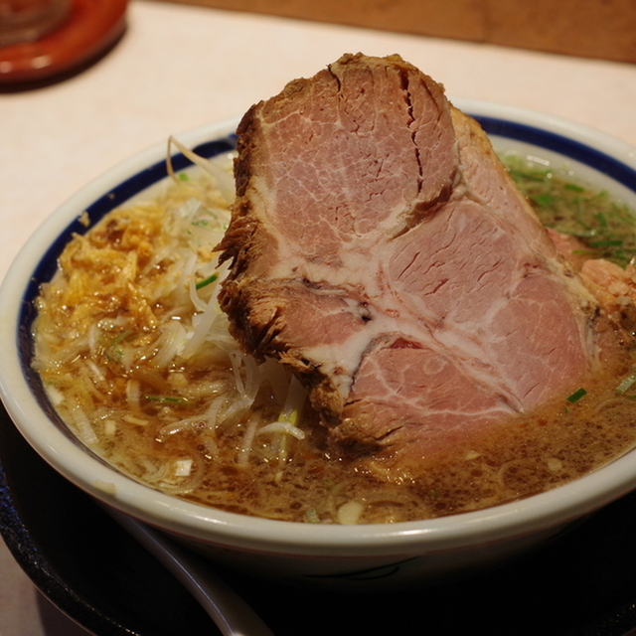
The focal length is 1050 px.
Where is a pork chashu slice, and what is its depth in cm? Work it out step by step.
Pixel: (397, 262)
Edges: (277, 95), (507, 417)
Span in pixels = sqrt((507 - 277)**2 + (417 - 95)**2) = 396 px
Real span ~ 11.0 cm
Depth = focal length * real span / span in pixels = 1050 * 11.0 / 396 = 29.2 cm
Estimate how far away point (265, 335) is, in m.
0.28
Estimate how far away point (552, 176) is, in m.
0.38
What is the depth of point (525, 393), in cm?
28.7
